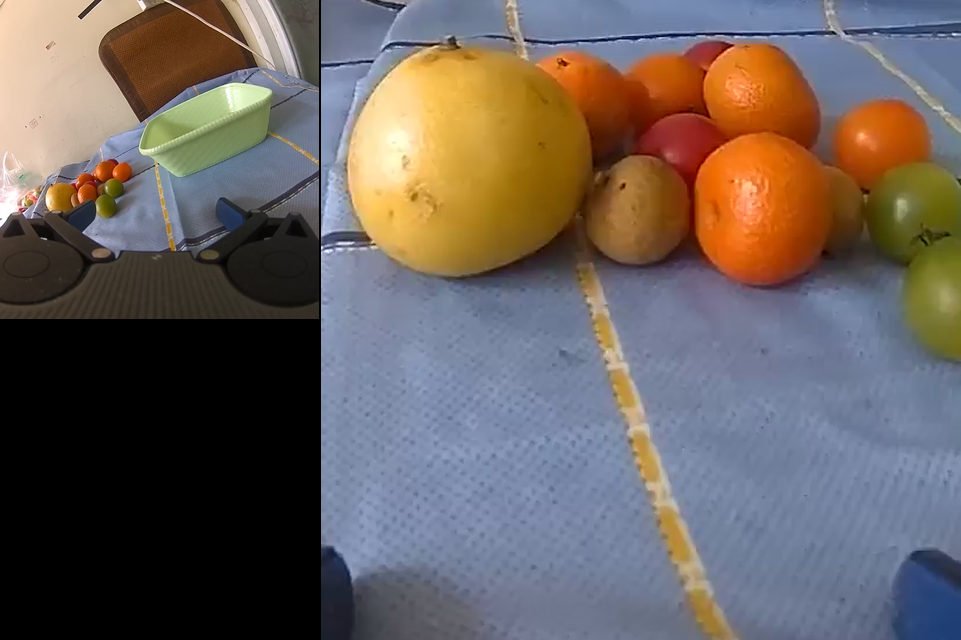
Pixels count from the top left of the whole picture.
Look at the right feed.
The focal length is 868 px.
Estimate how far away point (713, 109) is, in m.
0.255
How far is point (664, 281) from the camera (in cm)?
21.8
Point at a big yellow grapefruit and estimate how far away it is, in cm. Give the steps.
Position in the image: (467, 160)
Opposite edges: (378, 248), (551, 75)
Size in the image = √((551 − 378)² + (248 − 75)²) = 245 px
Real size ≈ 6.0 cm
Depth = focal length × real size ÷ size in the image = 868 × 6.0 ÷ 245 = 21.3 cm
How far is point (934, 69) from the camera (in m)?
0.346
